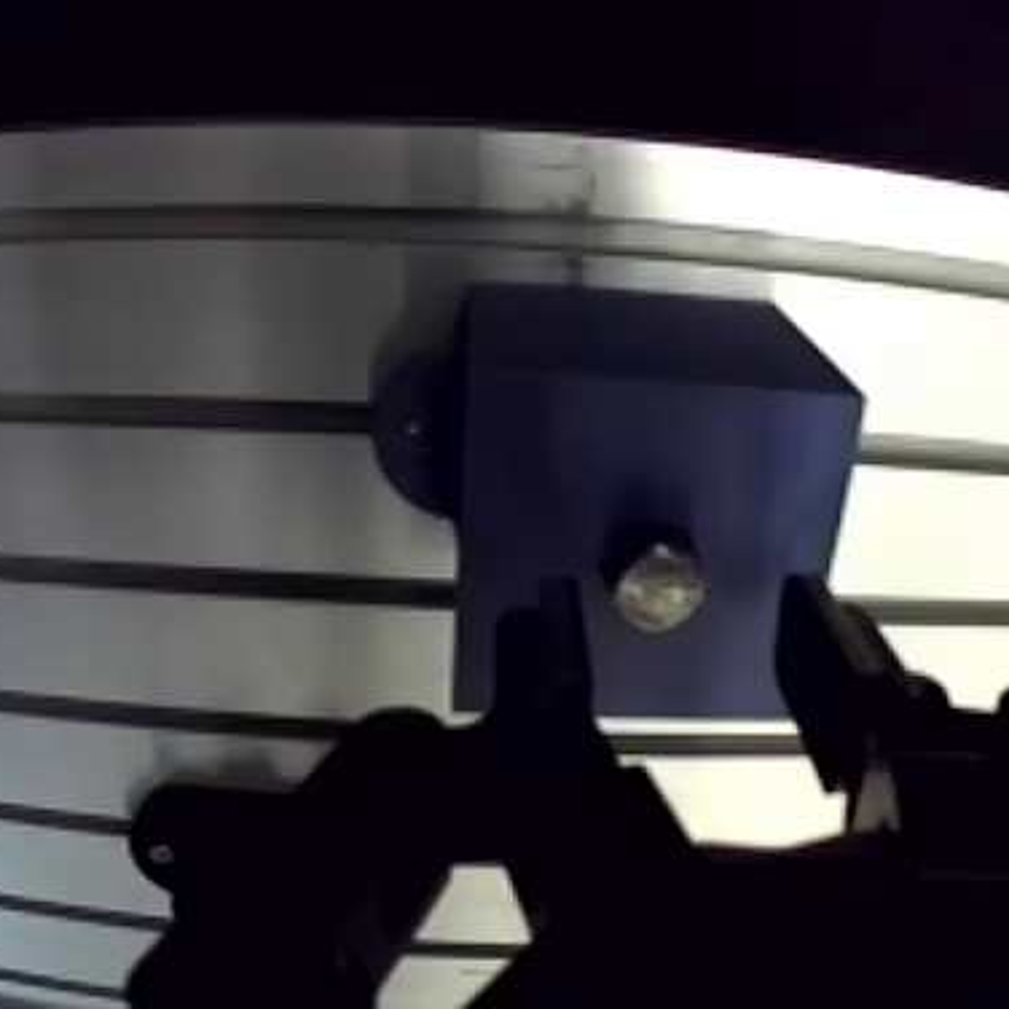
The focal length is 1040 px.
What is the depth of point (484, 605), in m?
0.198
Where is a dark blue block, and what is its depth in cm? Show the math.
Pixel: (661, 411)
Endpoints: (460, 498), (841, 509)
Size in the image = √((841 − 460)² + (509 − 498)²) = 381 px
Real size ≈ 7.3 cm
Distance = focal length × real size / size in the image = 1040 × 7.3 / 381 = 19.9 cm
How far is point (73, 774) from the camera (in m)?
0.311
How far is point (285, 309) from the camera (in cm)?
24.5
